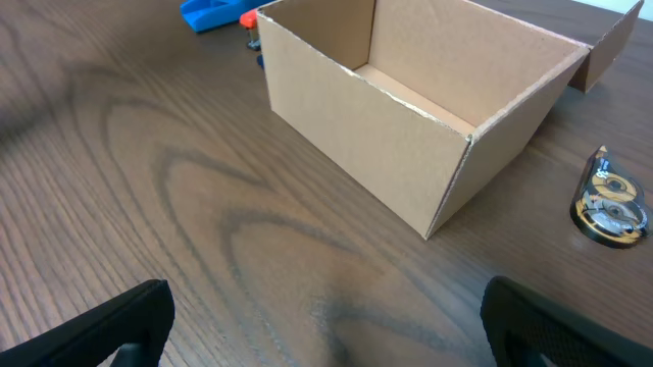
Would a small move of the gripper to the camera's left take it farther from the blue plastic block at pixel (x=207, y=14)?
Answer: no
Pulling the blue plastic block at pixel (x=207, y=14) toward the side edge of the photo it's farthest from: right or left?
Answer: right
